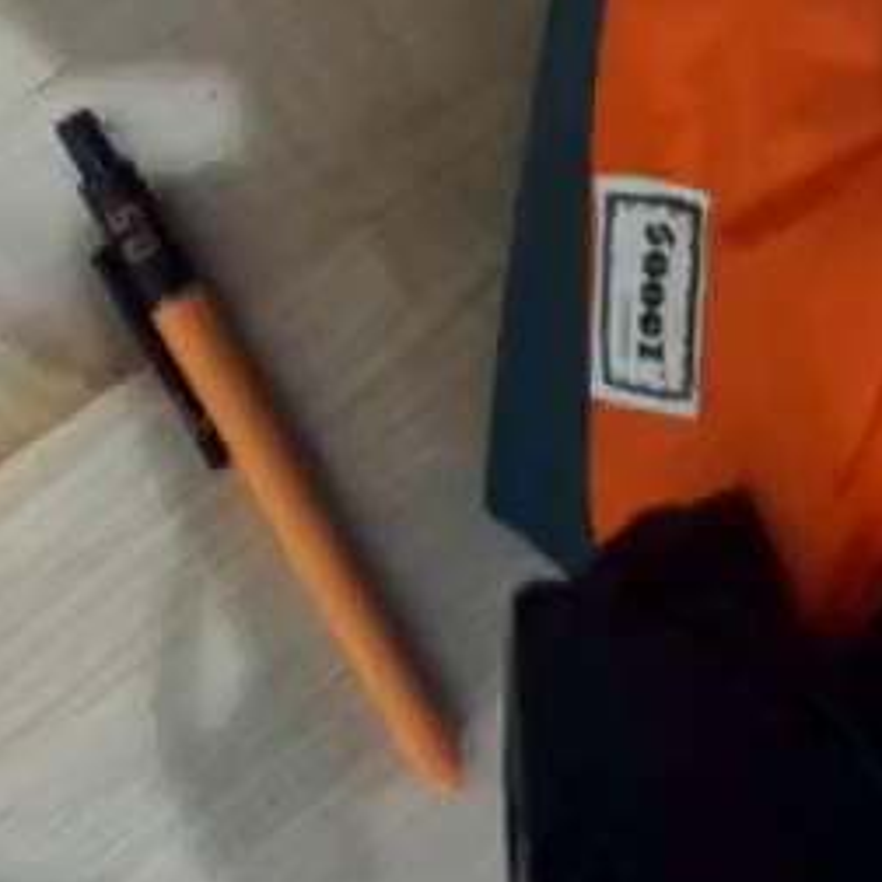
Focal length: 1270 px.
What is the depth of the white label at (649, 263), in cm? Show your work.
Actual span ~ 3.6 cm
Edges: (646, 407), (652, 183)
Span in pixels = sqrt((652 - 646)**2 + (407 - 183)**2) = 224 px
Distance = focal length * actual span / span in pixels = 1270 * 3.6 / 224 = 20.4 cm
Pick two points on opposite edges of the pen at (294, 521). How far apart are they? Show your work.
Actual span ~ 14.5 cm
Edges: (63, 120), (449, 790)
Span in pixels = sqrt((449 - 63)**2 + (790 - 120)**2) = 773 px
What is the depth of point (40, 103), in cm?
21.0
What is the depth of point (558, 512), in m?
0.229
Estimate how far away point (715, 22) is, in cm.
17.9
